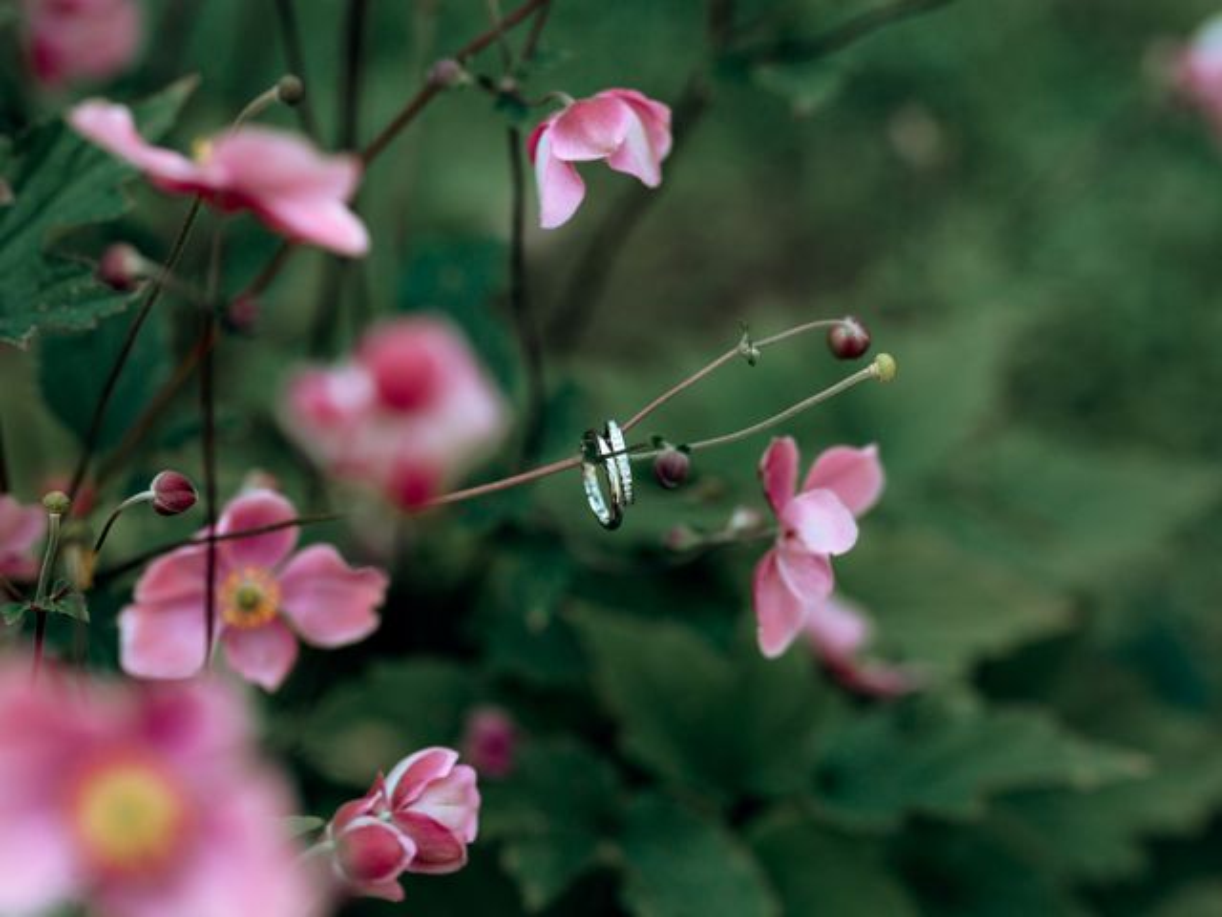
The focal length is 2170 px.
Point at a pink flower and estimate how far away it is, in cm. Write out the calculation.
Pixel: (245, 176)
Endpoints: (69, 119), (363, 226)
Apparent span = sqrt((363 - 69)^2 + (226 - 119)^2) = 313 px
Real span: about 5.5 cm
Depth = focal length * real span / apparent span = 2170 * 5.5 / 313 = 38.1 cm
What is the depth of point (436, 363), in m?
0.689
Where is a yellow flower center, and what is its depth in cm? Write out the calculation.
Pixel: (128, 816)
Endpoints: (84, 776), (170, 854)
Apparent span = sqrt((170 - 84)^2 + (854 - 776)^2) = 116 px
Real span: about 1.7 cm
Depth = focal length * real span / apparent span = 2170 * 1.7 / 116 = 31.8 cm
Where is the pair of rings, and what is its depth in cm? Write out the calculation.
Pixel: (610, 470)
Endpoints: (608, 421), (611, 528)
Apparent span = sqrt((611 - 608)^2 + (528 - 421)^2) = 107 px
Real span: about 2.1 cm
Depth = focal length * real span / apparent span = 2170 * 2.1 / 107 = 42.6 cm
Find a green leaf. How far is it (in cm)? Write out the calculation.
Pixel: (955, 759)
Endpoints: (821, 770), (1138, 755)
Apparent span = sqrt((1138 - 821)^2 + (770 - 755)^2) = 317 px
Real span: about 9.0 cm
Depth = focal length * real span / apparent span = 2170 * 9.0 / 317 = 61.6 cm
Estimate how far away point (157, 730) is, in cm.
32.5
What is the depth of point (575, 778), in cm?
60.3
